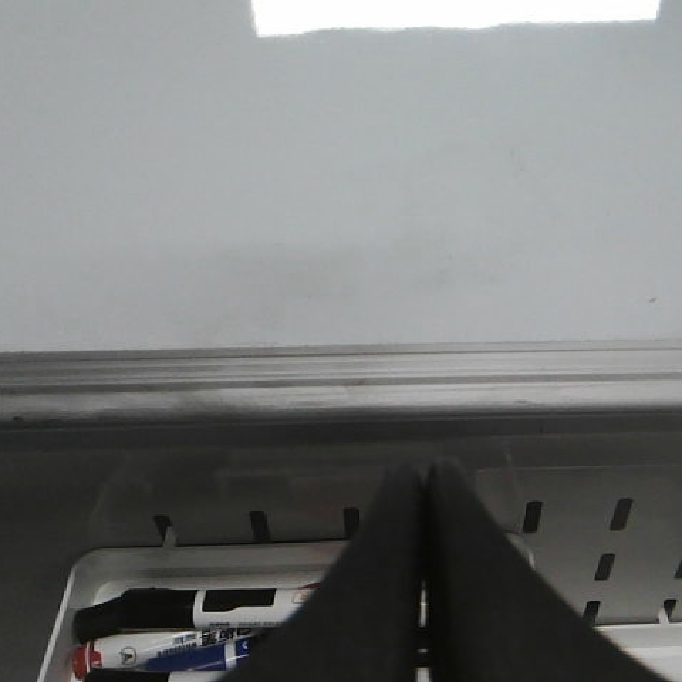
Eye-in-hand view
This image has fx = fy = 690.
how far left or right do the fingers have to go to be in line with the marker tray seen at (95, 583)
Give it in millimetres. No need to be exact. Left 143 millimetres.
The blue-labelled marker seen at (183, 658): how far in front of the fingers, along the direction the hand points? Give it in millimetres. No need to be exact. About 119 millimetres.
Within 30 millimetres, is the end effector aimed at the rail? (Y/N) Y.
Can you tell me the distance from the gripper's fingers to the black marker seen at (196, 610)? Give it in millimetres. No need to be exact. About 219 millimetres.
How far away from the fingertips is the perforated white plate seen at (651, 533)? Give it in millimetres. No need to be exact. About 232 millimetres.
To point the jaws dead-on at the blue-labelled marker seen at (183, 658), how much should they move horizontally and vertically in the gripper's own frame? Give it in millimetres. Left 96 millimetres, then down 152 millimetres.
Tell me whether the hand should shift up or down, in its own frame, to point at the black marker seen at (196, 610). Down.
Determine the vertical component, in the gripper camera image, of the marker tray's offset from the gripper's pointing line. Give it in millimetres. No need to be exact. Down 141 millimetres.
